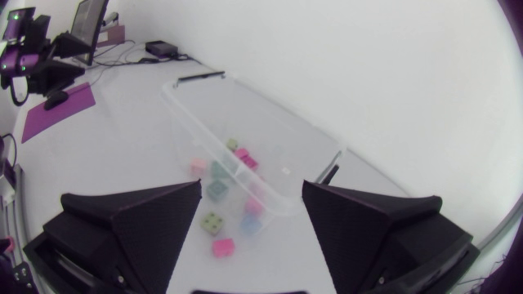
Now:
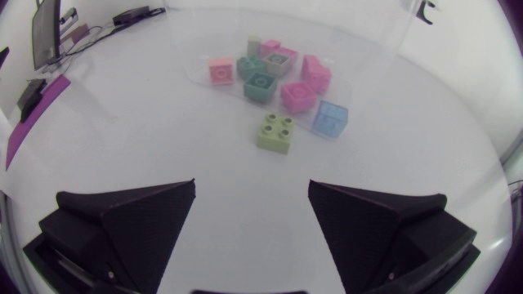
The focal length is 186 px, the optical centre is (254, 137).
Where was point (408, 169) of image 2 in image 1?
[296, 270]
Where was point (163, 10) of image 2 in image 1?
[188, 57]
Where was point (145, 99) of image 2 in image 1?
[147, 165]
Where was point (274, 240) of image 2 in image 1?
[189, 275]
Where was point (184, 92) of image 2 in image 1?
[172, 172]
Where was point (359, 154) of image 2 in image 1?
[260, 251]
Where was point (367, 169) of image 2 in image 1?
[260, 261]
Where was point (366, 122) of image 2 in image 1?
[280, 232]
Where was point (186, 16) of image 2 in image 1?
[180, 135]
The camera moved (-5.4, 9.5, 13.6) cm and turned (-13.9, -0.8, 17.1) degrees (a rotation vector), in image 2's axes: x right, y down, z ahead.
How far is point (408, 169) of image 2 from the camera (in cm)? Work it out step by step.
Same point in image 1: (296, 270)
Lens distortion: too large to triangulate
Estimated depth ≈ 16.7 cm
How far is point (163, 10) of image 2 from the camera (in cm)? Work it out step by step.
Same point in image 1: (188, 57)
Lens distortion: too large to triangulate
Estimated depth ≈ 65.9 cm
